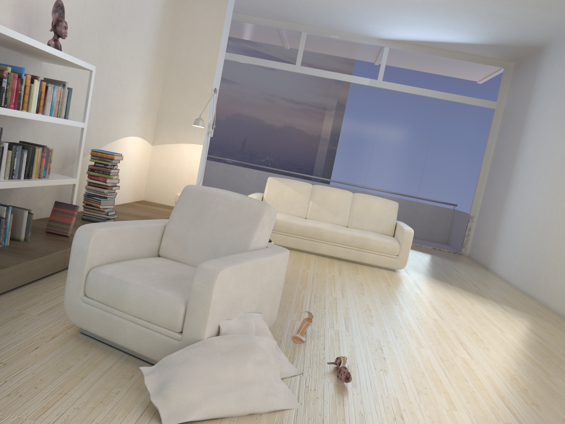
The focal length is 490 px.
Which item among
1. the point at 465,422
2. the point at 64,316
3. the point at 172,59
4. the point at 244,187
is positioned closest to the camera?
the point at 465,422

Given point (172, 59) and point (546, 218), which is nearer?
point (546, 218)

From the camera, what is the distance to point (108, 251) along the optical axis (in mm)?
2682

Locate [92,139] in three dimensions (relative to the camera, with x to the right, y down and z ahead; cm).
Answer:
(-199, -75, 512)

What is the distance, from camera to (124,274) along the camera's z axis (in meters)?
2.53

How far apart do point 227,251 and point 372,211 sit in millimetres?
4158

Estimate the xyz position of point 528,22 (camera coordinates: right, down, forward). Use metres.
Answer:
(3.37, -2.59, 6.70)

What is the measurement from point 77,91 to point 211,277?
3.22 metres

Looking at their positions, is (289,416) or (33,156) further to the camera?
(33,156)

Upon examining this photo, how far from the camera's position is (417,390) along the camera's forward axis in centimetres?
275

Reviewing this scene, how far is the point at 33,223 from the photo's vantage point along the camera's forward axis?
4.20 m

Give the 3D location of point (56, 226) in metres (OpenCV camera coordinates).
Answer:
(-1.84, 0.11, 3.98)

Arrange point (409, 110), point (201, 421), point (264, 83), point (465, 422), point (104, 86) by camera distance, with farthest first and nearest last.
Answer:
point (264, 83)
point (409, 110)
point (104, 86)
point (465, 422)
point (201, 421)

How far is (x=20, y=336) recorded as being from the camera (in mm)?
2449

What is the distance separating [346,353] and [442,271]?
4.23 m

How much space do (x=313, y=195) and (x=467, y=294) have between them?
237 cm

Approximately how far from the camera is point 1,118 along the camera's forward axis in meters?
3.67

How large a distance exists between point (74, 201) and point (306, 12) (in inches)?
223

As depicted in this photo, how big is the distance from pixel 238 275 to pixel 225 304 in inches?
6.0

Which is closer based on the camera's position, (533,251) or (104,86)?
(104,86)

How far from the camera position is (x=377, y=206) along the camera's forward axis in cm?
673

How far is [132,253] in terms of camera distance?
113 inches

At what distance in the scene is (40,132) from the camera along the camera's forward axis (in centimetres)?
419
